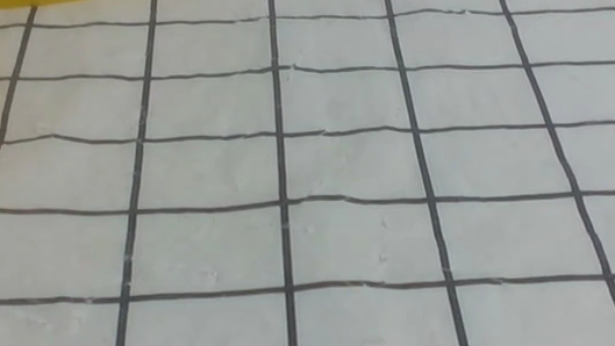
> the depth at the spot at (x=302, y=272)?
31.1cm.
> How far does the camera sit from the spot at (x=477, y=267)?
31.0cm.
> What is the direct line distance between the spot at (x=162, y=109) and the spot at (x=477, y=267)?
13.3cm.
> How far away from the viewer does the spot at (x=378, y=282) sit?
30.7cm.
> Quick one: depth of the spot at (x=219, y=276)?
31.0cm.
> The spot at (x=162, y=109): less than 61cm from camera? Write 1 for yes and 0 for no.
1
